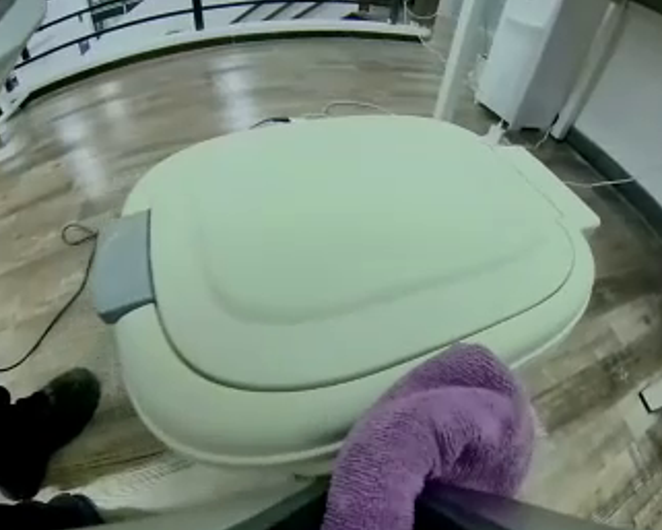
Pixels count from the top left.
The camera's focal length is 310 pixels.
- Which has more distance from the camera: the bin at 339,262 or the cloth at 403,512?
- The bin
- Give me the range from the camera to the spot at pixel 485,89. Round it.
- 133 cm
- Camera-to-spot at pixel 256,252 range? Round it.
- 14 cm
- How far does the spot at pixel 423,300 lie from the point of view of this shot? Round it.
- 13 cm
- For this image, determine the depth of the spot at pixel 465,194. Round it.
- 18 cm
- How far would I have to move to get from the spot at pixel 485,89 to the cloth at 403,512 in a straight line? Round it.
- 171 cm
